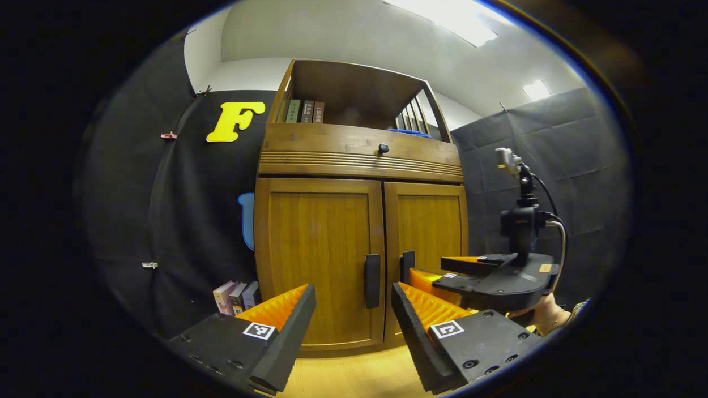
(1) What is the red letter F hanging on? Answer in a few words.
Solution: The F is yellow, on black fabric
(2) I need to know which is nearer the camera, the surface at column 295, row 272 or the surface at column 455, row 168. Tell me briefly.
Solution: The surface at column 295, row 272, I think.
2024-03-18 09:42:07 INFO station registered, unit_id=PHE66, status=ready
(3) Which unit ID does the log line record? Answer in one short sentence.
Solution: The log line records the unit ID PHE66.
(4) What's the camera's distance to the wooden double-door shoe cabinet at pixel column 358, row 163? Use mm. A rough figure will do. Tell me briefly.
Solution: Estimated at 419mm.
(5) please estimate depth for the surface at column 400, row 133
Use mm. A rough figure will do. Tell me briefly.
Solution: It's about 472mm away.
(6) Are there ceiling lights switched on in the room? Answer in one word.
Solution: Yes
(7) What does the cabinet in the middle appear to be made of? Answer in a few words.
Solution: Brown wood
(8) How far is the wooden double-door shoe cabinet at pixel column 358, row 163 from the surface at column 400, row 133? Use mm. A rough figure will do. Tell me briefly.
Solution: My estimate is 174mm.
